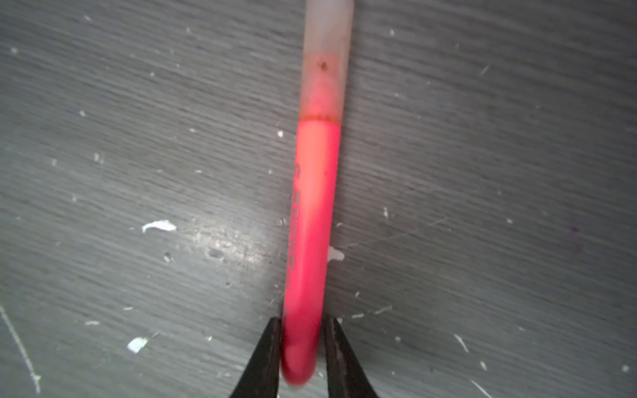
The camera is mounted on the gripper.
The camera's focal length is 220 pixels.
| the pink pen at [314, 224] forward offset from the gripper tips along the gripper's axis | 0.5 centimetres. |
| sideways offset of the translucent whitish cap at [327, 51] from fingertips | Right 0.8 centimetres. |
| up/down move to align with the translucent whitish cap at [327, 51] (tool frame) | Up 9.5 centimetres. |
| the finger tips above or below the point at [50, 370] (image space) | Above. |
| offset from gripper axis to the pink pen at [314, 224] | Right 0.4 centimetres, up 4.5 centimetres. |
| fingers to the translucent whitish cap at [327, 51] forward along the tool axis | 2.3 centimetres. |
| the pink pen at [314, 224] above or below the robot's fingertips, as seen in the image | Above. |
